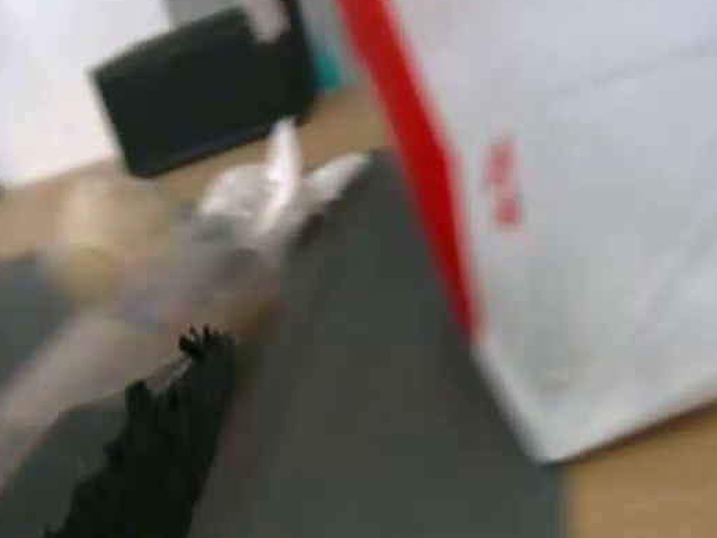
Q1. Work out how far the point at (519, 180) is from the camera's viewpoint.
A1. about 20.5 cm

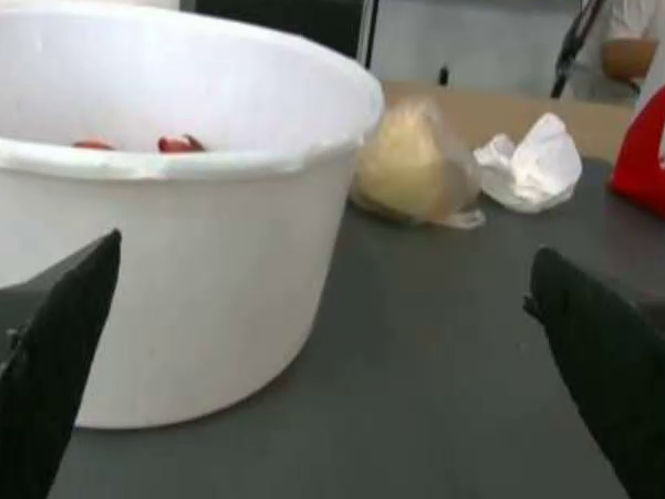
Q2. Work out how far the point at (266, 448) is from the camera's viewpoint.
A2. about 20.4 cm

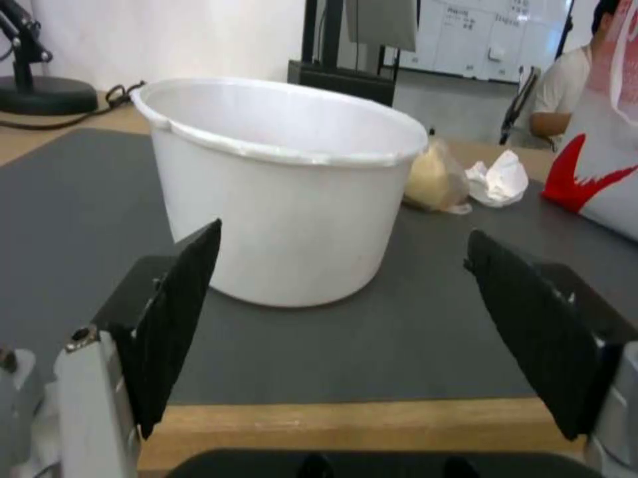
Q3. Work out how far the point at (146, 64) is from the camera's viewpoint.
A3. about 69.9 cm

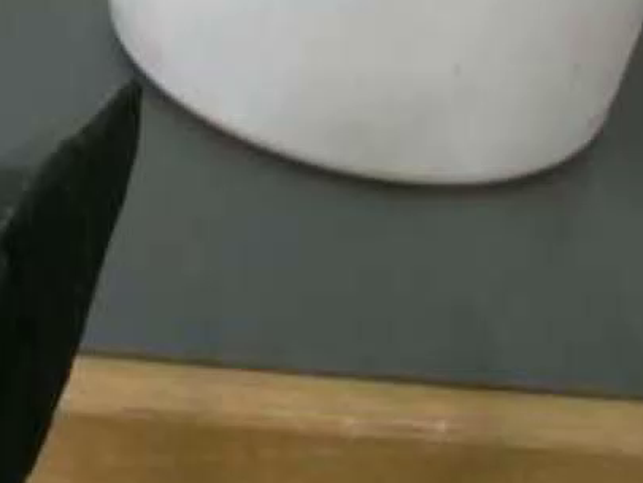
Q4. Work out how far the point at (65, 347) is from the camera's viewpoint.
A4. about 10.6 cm

